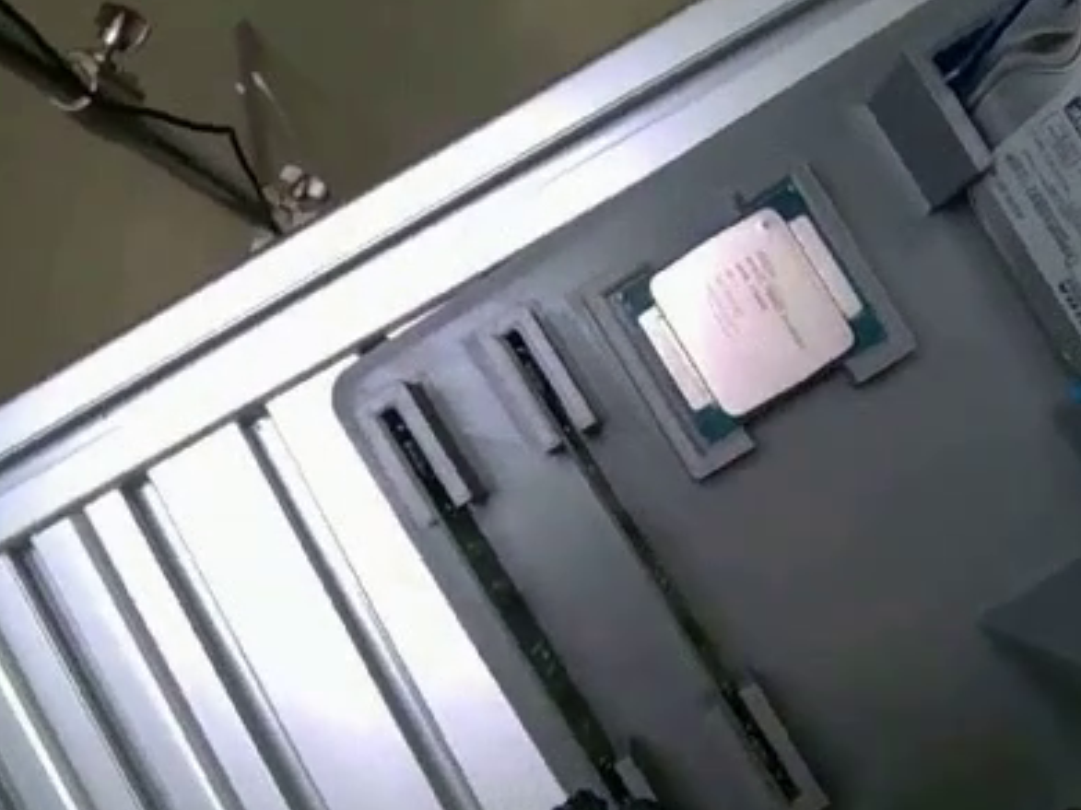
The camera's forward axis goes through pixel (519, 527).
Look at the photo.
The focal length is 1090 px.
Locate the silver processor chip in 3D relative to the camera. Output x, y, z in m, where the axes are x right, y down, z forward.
0.058, -0.052, 0.268
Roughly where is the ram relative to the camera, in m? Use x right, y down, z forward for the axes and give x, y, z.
0.036, 0.014, 0.285
